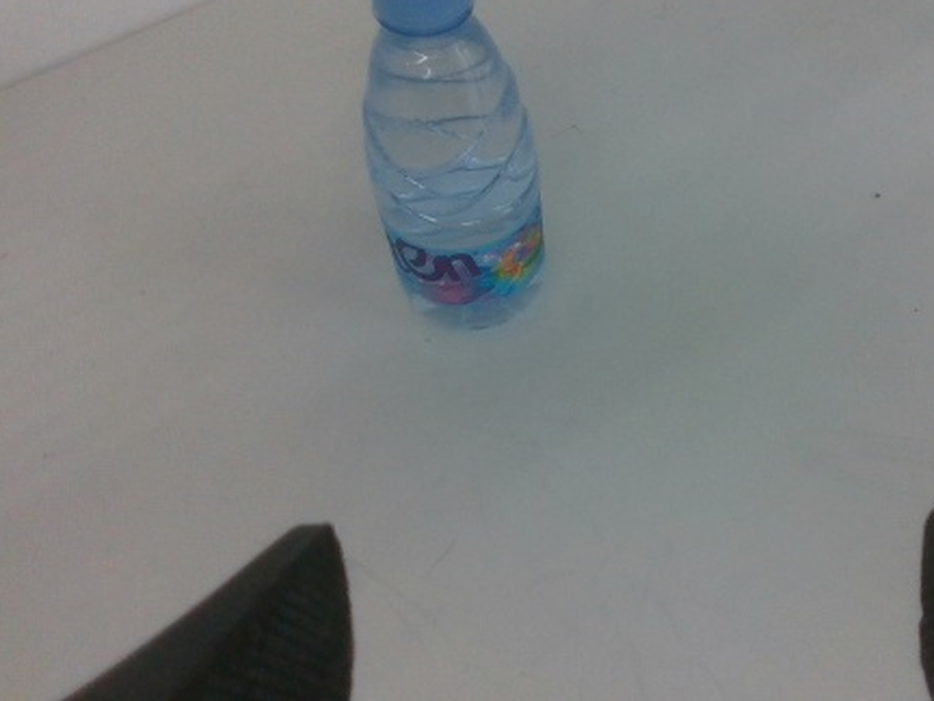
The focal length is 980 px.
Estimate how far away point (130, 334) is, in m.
0.434
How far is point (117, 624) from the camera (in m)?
0.357
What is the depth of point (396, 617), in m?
0.355
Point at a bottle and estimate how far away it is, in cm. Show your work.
Location: (448, 133)
Edge pixels: (367, 151), (525, 116)
Span in the image = √((525 − 367)² + (151 − 116)²) = 162 px
Physical span ≈ 5.8 cm
Distance = focal length × physical span / span in the image = 980 × 5.8 / 162 = 35.1 cm
